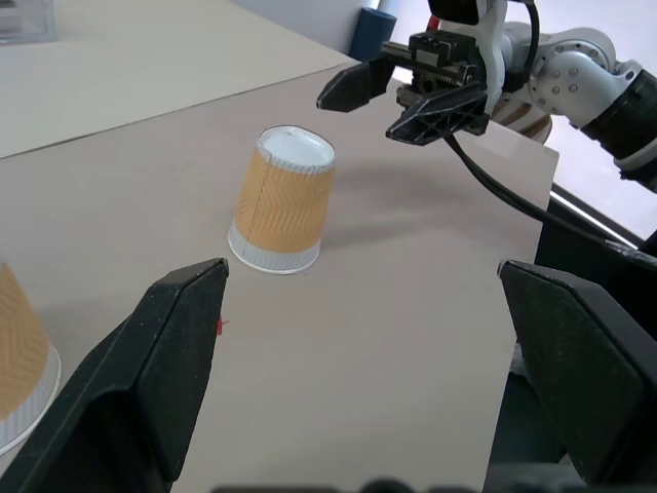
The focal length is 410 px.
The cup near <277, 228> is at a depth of 27 cm.
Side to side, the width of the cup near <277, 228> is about 6 cm.
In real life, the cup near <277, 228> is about 10 cm long.
